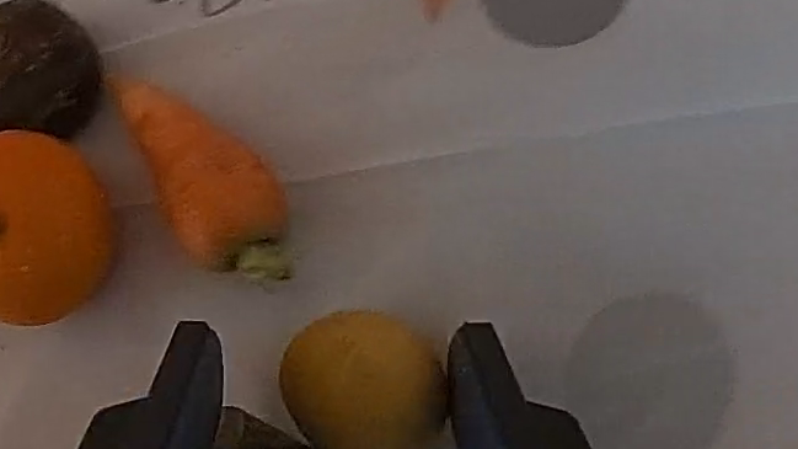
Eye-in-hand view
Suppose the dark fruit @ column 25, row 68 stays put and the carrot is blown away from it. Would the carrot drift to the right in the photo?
Yes

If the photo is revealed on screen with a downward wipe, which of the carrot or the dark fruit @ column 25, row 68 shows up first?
The dark fruit

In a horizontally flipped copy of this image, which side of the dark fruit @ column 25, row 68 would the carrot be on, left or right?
Left

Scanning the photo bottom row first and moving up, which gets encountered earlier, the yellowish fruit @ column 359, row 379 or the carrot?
The yellowish fruit

